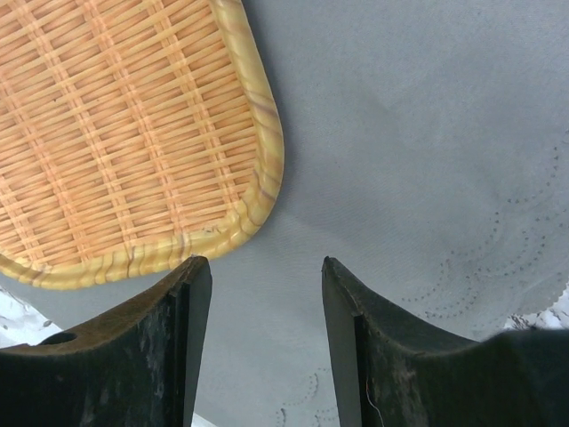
[request] Need depth of pixel (427, 263) from the camera. Reply in plain English.
[reply] Pixel (427, 263) is at a depth of 201 millimetres.
[request] i need the depth for pixel (300, 151)
Reply in plain English.
[reply] The z-distance from the camera to pixel (300, 151) is 188 millimetres.
[request] How far does pixel (98, 37) lie from the point of view of this shot? Reply in plain English.
[reply] From the lens, pixel (98, 37) is about 169 millimetres away.
